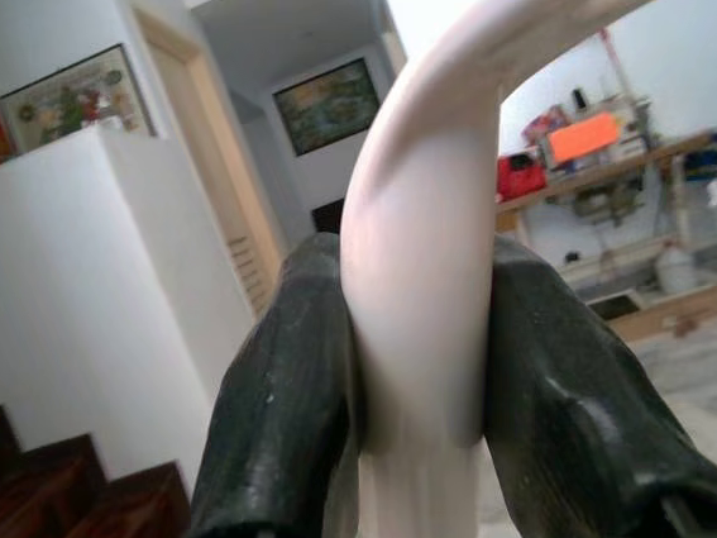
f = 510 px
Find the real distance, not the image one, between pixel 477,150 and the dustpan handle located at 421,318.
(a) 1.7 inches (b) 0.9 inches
b
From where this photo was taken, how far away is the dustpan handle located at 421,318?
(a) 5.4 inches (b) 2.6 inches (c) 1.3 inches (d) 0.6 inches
b
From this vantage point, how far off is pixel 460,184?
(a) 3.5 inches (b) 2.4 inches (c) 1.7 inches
b
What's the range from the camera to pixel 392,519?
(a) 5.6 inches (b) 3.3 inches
b
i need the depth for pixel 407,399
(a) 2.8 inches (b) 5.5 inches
a
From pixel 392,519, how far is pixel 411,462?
0.5 inches
